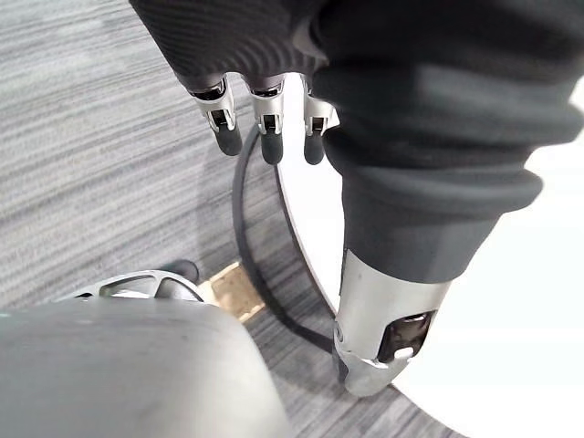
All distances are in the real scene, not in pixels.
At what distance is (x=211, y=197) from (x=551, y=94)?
1.961 ft

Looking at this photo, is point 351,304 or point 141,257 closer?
point 351,304

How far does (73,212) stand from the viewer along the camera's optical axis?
1.707 feet

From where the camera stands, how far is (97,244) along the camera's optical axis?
0.523 m

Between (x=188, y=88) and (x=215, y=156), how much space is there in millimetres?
525

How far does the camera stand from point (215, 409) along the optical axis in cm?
12.7

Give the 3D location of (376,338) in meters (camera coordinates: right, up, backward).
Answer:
(0.025, -0.036, -0.089)

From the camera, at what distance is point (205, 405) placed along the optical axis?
0.409 feet

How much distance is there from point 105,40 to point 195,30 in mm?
740

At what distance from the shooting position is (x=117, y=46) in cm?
60.1

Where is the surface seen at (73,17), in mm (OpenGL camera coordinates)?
(-487, 451, -585)

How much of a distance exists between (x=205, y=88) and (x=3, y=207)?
619 mm

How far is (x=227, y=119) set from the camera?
150 millimetres

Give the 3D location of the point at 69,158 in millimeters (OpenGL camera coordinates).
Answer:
(-445, 133, -534)

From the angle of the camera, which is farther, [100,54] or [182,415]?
[100,54]

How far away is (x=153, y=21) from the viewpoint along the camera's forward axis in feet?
0.252

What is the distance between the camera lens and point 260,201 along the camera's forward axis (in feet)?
2.043

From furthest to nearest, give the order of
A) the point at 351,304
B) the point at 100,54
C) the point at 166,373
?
1. the point at 100,54
2. the point at 166,373
3. the point at 351,304

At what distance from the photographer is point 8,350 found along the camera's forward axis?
13.8cm

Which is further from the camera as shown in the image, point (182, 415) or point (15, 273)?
point (15, 273)

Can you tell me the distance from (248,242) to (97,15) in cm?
60.2

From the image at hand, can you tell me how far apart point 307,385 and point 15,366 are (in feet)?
1.772

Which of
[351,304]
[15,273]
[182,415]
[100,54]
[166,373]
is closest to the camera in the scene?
[351,304]
